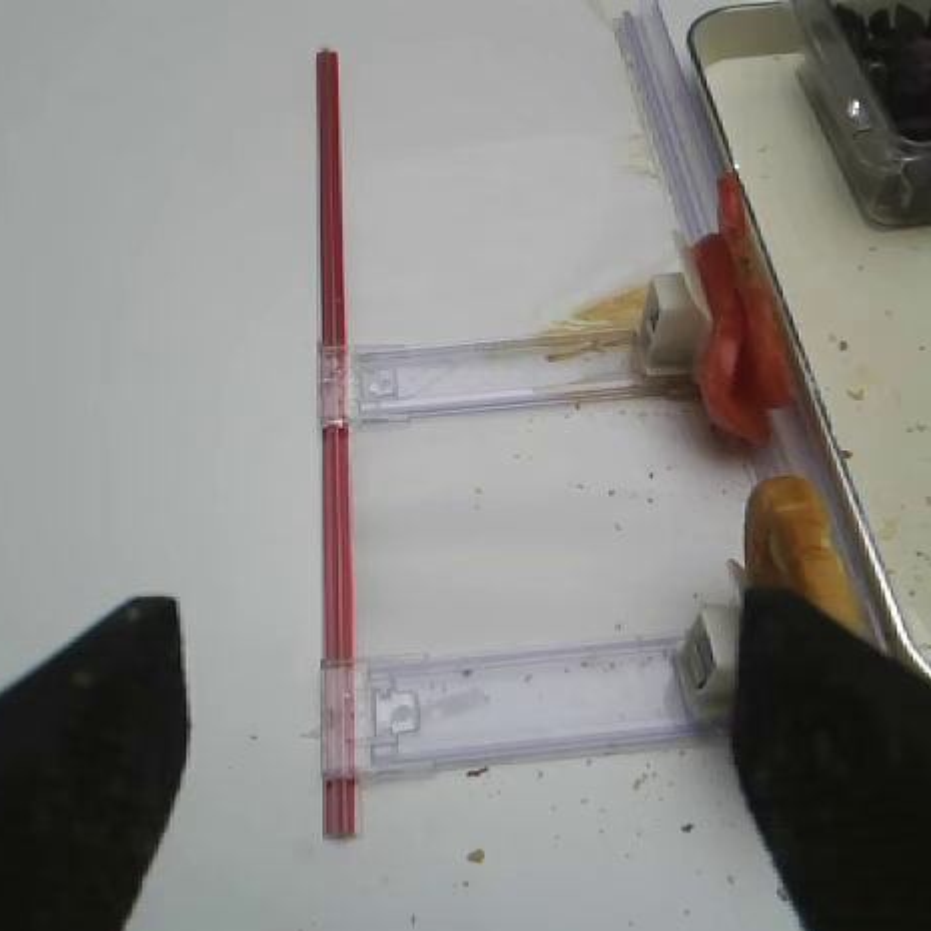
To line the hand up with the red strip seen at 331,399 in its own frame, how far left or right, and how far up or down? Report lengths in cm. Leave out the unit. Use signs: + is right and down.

[-4.9, 6.5]

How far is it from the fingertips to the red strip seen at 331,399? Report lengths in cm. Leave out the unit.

29.3

